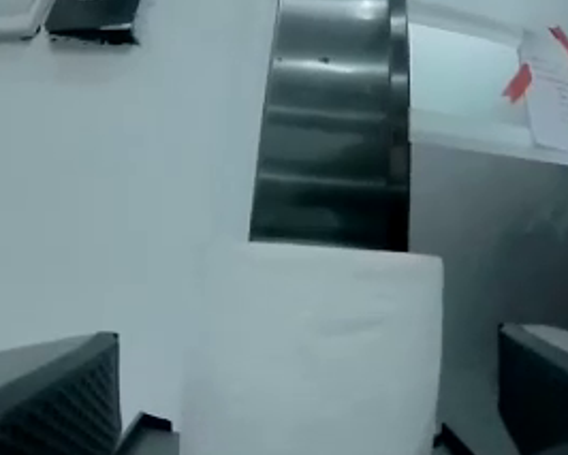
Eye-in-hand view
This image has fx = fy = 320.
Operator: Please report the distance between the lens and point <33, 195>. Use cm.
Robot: approx. 21.1 cm
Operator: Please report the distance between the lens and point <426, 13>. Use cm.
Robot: approx. 40.4 cm
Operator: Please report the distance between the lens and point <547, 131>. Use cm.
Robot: approx. 40.1 cm
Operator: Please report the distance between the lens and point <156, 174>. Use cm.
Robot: approx. 21.2 cm
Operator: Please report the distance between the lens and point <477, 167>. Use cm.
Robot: approx. 40.0 cm
